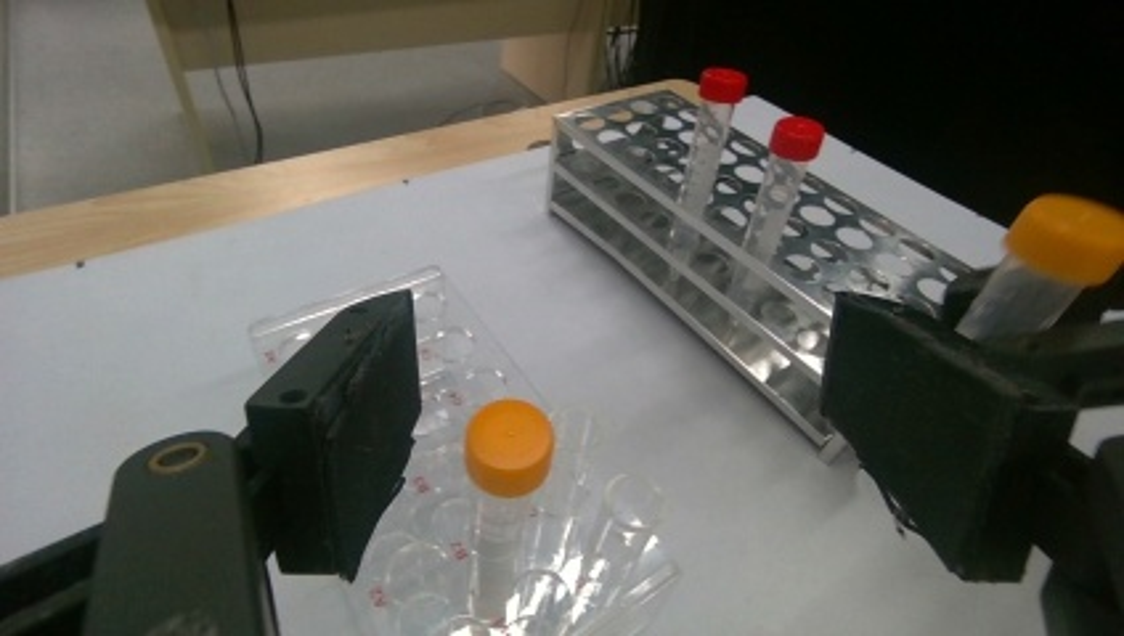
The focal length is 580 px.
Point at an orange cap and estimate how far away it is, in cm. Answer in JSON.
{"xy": [510, 435], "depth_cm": 13.1}
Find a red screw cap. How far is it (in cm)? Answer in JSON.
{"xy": [799, 131], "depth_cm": 23.7}
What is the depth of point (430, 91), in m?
2.153
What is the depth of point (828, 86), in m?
1.115
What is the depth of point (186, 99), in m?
1.361
